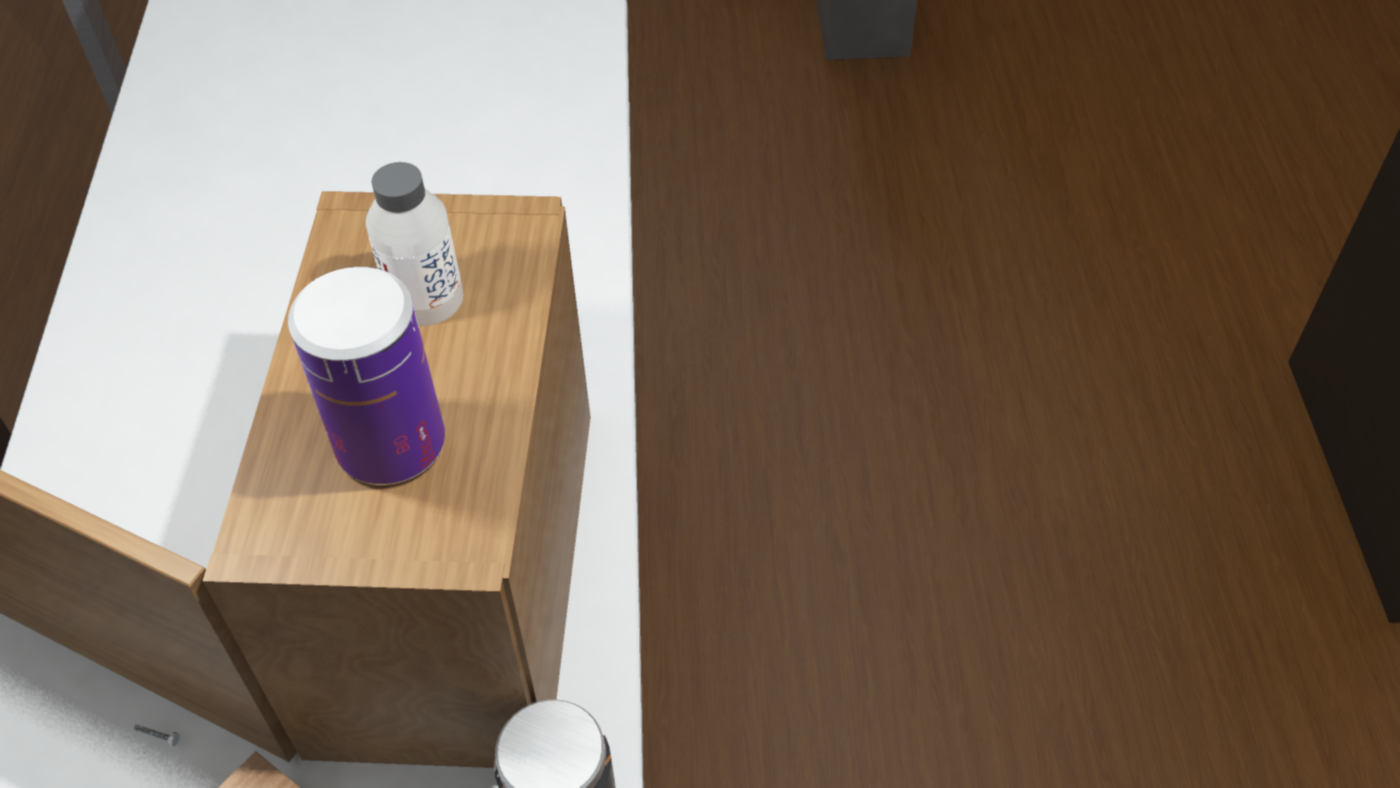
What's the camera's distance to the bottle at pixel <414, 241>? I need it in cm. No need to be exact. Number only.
86
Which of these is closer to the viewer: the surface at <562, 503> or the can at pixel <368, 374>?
can at pixel <368, 374>
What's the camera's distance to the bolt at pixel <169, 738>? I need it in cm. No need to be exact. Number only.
99
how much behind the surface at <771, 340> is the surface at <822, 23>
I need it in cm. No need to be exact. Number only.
48
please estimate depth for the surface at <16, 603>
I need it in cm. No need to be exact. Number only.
102
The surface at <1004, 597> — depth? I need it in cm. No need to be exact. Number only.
211
